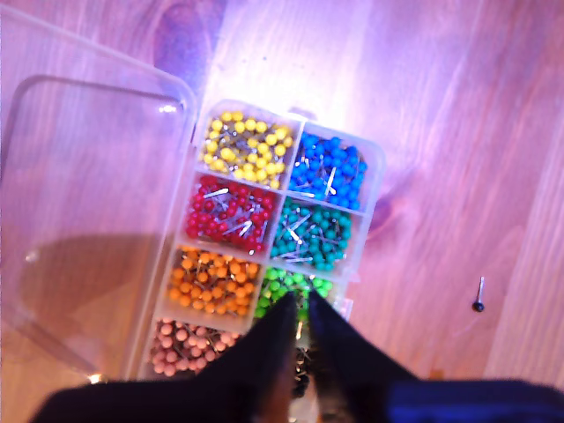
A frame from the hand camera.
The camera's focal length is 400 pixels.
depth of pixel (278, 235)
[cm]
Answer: Approx. 14.6 cm.
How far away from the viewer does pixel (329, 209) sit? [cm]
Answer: Approx. 14.8 cm.
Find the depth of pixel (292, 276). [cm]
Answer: Approx. 14.6 cm.
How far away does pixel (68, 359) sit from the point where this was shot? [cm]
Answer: Approx. 14.8 cm.
